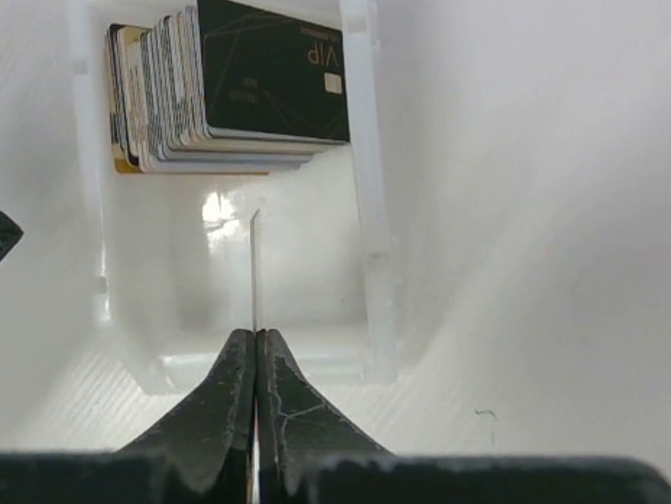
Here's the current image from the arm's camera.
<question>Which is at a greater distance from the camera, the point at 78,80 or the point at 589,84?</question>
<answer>My answer is the point at 589,84.</answer>
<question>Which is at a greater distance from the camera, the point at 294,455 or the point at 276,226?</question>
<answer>My answer is the point at 276,226.</answer>
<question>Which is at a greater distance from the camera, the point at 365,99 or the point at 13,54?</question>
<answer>My answer is the point at 13,54.</answer>
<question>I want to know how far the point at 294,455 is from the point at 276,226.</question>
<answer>About 246 millimeters.</answer>
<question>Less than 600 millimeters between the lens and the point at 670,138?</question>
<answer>yes</answer>
